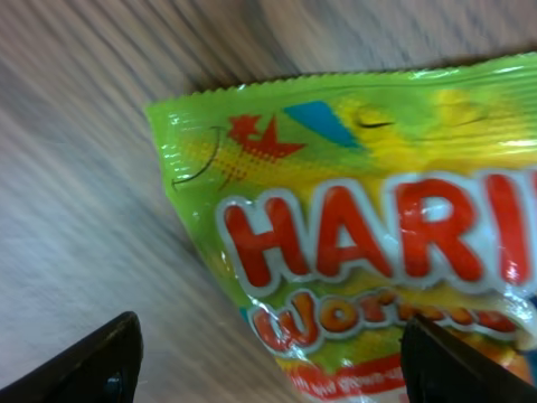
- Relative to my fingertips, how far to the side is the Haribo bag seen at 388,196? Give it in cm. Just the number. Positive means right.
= +3.0
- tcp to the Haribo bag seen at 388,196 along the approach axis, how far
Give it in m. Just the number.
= 0.012
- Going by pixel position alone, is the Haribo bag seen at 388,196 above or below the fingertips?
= above
